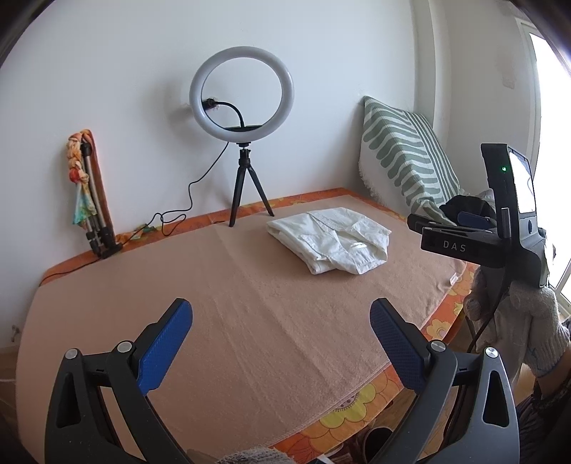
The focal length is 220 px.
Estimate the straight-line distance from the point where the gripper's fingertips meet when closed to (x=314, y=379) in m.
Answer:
0.183

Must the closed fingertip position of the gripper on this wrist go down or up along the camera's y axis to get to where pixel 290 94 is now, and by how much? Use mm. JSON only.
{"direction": "up", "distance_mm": 373}

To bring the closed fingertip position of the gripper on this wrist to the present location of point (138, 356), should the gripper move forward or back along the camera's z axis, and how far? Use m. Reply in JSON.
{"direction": "back", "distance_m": 0.074}

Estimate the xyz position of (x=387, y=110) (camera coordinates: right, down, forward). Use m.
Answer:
(0.456, -0.542, 0.748)

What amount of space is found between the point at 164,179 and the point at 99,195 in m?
0.194

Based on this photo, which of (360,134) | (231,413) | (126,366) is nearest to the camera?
(126,366)

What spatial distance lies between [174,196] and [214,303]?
380mm

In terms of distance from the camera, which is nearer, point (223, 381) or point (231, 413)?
point (231, 413)

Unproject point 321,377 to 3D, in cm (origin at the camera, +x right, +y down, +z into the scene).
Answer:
(5.1, 18.0, 23.6)

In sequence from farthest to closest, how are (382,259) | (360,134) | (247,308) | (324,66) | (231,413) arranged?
(360,134)
(324,66)
(382,259)
(247,308)
(231,413)

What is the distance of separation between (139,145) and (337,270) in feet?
1.884

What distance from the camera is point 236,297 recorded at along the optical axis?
35.2 cm

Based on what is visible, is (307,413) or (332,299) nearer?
(307,413)

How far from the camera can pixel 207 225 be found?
59.0 centimetres

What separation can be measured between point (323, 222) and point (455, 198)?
0.557 meters

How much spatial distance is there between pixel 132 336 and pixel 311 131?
77.5 cm

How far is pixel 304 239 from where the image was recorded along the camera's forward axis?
449mm

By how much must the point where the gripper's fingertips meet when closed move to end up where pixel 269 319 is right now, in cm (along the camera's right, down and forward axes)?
(-1.7, 9.1, 18.6)

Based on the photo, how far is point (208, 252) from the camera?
0.472 meters

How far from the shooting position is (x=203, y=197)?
0.626 m

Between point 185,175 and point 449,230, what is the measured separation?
2.007 ft

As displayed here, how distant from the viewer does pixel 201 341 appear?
0.278 metres

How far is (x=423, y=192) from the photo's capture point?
66.1cm

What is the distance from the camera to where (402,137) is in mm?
726

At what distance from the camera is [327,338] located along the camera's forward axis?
29.0 centimetres

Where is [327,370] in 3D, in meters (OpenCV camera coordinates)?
(0.061, 0.175, 0.245)

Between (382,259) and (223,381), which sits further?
(382,259)
